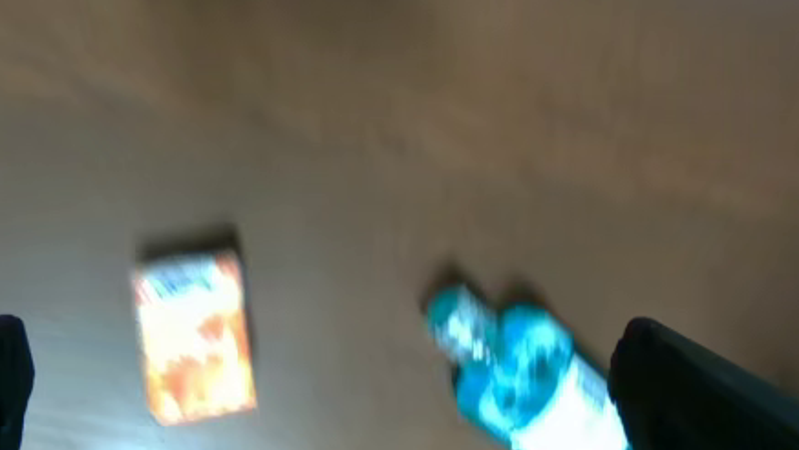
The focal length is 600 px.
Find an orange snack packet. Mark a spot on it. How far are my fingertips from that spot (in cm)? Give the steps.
Where the fingertips would meet: pixel (309, 352), depth ≈ 9.5 cm
Orange snack packet: pixel (191, 289), depth ≈ 29.1 cm
Forward = object depth − fingertip depth = 29.1 − 9.5 = 19.6 cm
Right of the fingertips ≈ -6.0 cm
Down from the fingertips ≈ 3.9 cm
Total distance = √(forward² + right² + down²) = √(19.6² + (-6.0)² + 3.9²) = 20.9 cm
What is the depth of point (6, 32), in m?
0.300
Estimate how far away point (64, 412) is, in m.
0.298
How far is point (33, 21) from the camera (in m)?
0.304
